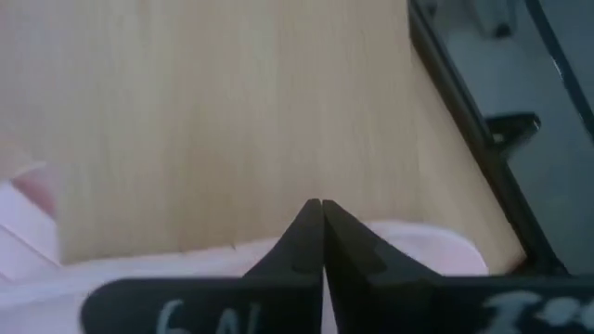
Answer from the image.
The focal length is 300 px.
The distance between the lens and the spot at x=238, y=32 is 16 centimetres.
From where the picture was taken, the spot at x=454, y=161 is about 36 centimetres away.
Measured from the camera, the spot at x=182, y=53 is 15 centimetres away.
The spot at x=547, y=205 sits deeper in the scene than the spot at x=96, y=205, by 129 centimetres.
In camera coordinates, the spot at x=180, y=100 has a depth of 16 centimetres.
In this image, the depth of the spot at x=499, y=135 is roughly 35 centimetres.
